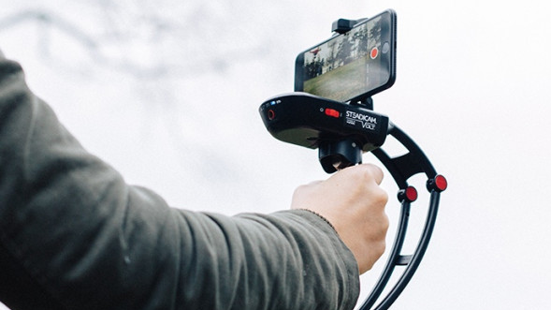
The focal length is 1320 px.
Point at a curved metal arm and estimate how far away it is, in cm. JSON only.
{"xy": [397, 258], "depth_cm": 145.3}
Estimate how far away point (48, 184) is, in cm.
102.5
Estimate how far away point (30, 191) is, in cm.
101.9
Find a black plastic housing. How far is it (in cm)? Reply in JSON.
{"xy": [322, 121], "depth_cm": 139.0}
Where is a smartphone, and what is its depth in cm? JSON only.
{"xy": [351, 61], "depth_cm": 145.8}
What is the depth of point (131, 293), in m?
1.05
